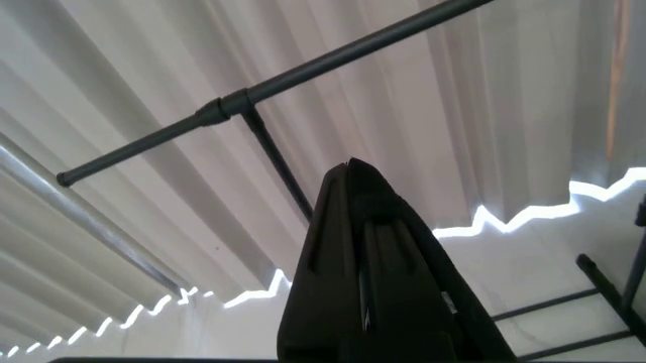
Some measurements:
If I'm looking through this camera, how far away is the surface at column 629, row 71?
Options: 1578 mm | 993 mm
993 mm
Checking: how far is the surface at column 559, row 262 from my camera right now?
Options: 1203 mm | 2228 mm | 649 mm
1203 mm
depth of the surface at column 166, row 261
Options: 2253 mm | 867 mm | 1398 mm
1398 mm
